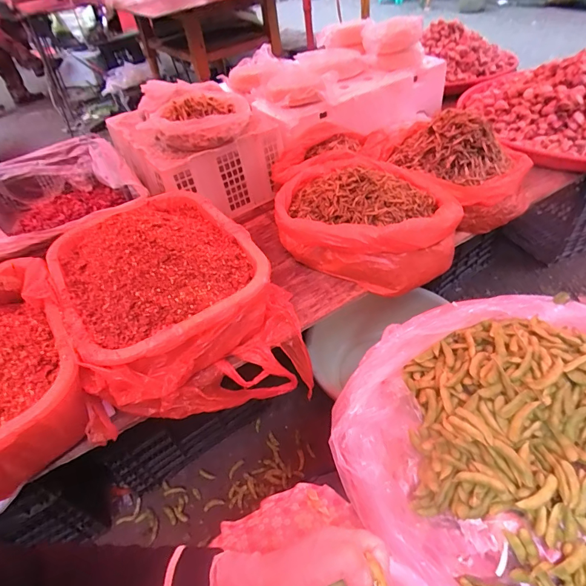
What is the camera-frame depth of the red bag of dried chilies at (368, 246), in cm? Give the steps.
Edges: (274, 217), (462, 217)
Real span across the line of sight ≈ 39.4 cm
Span in the image = 462 - 274 = 188 px
Focal length ≈ 380 px
Distance = focal length · real span / span in the image = 380 · 39.4 / 188 = 79.6 cm
